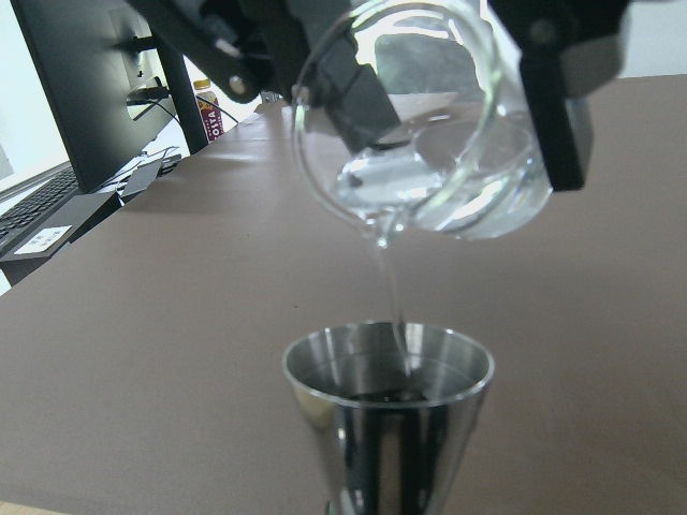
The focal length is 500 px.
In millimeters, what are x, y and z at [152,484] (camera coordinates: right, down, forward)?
(-120, 141, 313)

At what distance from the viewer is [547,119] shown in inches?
4.03

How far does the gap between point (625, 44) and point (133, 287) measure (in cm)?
51.7

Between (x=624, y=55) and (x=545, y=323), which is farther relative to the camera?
(x=545, y=323)

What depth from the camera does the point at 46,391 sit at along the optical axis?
402 millimetres

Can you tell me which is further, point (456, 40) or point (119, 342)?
point (119, 342)

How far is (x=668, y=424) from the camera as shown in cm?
30.2

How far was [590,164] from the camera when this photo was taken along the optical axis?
639 mm

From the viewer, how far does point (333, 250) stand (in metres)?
0.54

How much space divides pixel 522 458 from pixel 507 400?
4.5 cm

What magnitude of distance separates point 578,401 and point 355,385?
0.835ft

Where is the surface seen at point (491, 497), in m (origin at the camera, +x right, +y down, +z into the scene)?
(0.082, 0.132, 0.278)

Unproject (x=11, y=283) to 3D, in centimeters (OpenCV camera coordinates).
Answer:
(-47.9, 3.4, 71.7)

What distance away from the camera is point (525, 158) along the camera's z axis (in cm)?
10.8

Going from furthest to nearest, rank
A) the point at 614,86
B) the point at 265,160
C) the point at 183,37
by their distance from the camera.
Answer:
the point at 614,86 → the point at 265,160 → the point at 183,37

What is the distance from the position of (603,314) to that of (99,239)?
0.57m

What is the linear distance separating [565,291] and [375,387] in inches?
13.67

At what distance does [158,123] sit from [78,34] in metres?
0.26

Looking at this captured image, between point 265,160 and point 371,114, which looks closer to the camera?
point 371,114

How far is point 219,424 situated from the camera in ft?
1.14

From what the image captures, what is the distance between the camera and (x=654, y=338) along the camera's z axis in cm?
36.6

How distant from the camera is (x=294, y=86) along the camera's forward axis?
126mm

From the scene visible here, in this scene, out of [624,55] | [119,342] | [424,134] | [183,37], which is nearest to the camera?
[624,55]
